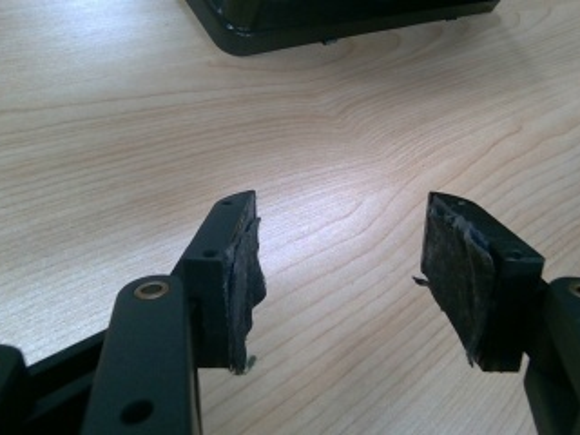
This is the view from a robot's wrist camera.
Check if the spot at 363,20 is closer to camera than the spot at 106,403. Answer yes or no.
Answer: no
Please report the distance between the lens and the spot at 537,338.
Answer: Estimated at 7.2 centimeters.
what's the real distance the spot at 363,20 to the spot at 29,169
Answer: Around 19.7 centimeters.
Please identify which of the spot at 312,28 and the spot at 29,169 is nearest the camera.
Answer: The spot at 29,169 sits closer.
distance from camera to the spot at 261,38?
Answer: It's roughly 20.1 centimeters from the lens.
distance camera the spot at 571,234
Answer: Maybe 23.0 centimeters.
